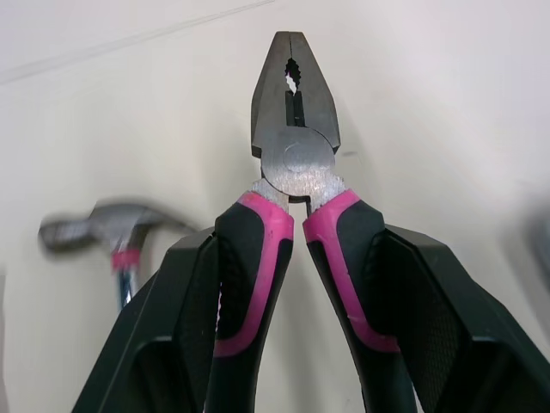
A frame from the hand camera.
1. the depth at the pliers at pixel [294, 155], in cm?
10 cm
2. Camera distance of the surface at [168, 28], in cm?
23 cm
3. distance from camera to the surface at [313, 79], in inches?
4 in
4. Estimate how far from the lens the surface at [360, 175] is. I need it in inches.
7 in
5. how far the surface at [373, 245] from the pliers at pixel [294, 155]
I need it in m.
0.03 m
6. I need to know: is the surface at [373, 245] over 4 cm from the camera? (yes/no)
yes
